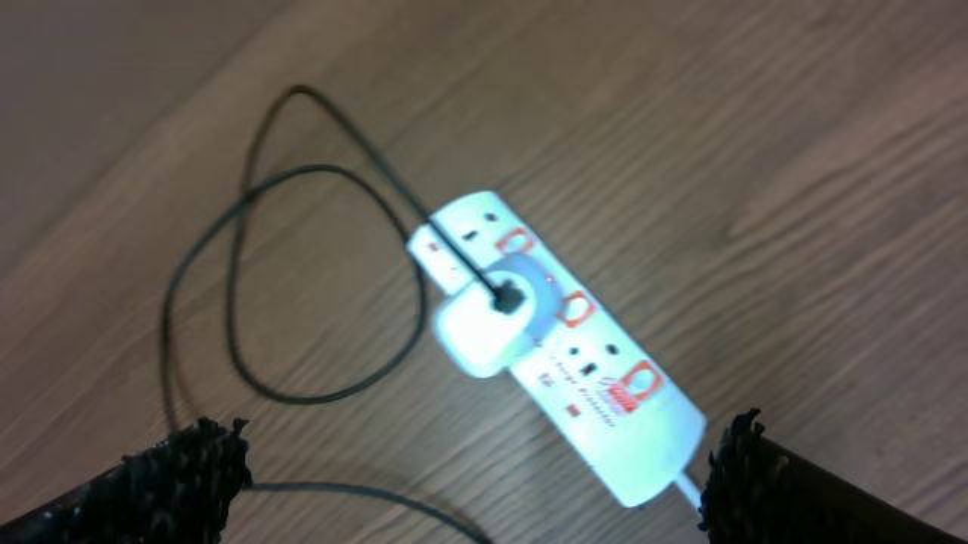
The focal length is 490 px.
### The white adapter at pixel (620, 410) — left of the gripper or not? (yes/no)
No

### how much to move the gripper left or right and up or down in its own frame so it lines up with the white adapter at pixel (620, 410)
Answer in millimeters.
77 mm right / 112 mm down

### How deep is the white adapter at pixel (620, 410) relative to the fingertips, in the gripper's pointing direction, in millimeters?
143 mm

